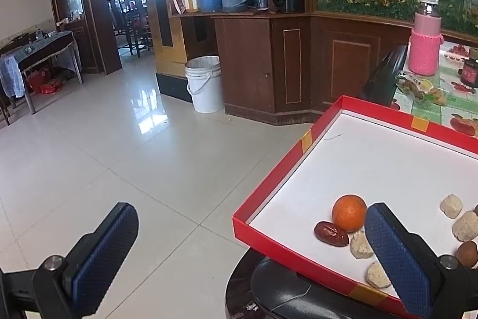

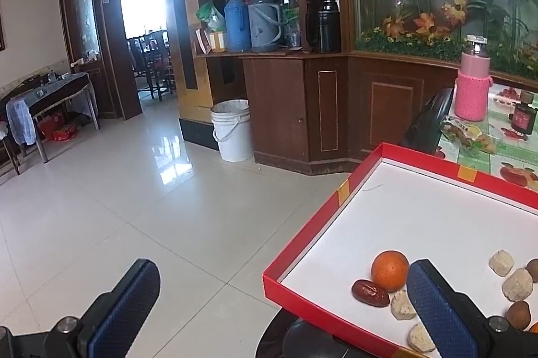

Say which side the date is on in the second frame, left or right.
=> right
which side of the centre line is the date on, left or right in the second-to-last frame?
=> right
